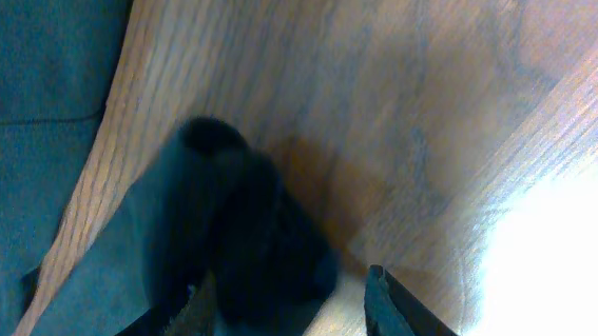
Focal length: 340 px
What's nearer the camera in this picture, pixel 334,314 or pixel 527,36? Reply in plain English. The closer one is pixel 527,36.
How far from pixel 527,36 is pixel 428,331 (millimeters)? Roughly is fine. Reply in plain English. Best guess: 66 mm.
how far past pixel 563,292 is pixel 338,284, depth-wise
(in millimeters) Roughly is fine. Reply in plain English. About 21 mm further away.
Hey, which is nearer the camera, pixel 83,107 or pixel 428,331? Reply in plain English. Pixel 428,331, by the look of it.
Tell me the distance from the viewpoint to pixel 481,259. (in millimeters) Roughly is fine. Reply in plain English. I'd say 88 mm.
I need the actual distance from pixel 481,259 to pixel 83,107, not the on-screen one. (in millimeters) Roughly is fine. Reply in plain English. The distance is about 133 mm.
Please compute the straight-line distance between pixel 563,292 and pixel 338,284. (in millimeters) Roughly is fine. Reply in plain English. Approximately 56 mm.
